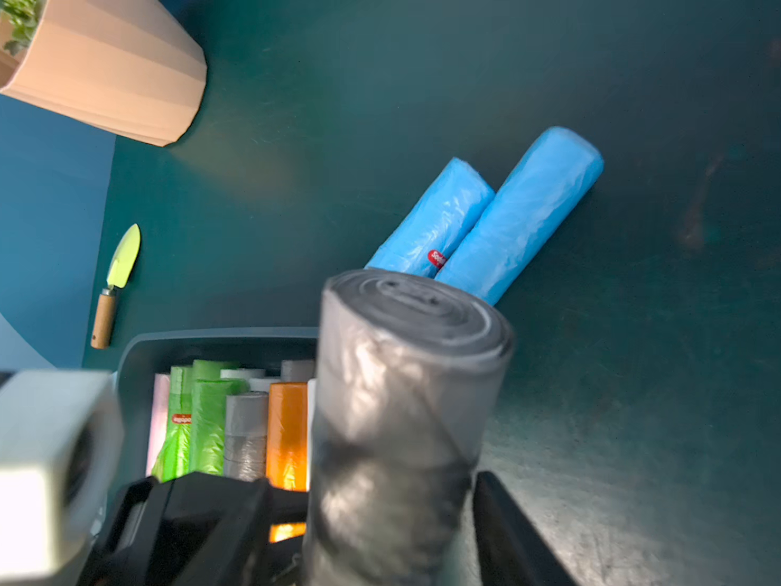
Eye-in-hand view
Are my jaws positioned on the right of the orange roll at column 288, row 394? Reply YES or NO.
YES
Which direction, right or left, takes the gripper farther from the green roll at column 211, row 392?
right
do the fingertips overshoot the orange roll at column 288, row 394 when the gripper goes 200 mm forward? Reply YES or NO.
YES
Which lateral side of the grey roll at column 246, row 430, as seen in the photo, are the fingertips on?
right
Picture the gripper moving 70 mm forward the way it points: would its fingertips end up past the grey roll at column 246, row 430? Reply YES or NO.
NO
